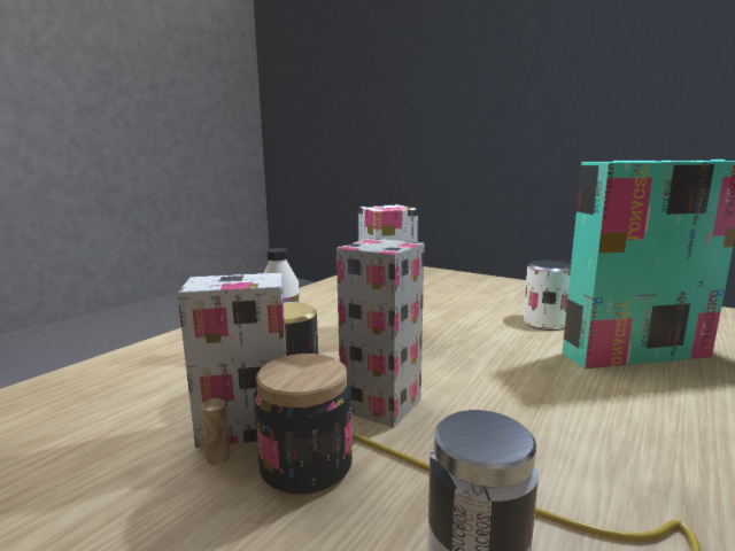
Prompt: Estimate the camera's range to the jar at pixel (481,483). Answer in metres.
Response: 0.251 m

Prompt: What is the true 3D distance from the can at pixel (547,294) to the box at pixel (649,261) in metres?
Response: 0.178 m

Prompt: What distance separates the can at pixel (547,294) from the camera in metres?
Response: 0.772 m

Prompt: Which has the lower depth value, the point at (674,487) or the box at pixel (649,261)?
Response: The point at (674,487)

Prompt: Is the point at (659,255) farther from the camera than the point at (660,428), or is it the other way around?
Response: The point at (659,255)

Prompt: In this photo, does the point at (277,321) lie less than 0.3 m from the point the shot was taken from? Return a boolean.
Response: False

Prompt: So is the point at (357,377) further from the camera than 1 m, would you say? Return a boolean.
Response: False

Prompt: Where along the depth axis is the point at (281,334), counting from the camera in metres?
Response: 0.462 m

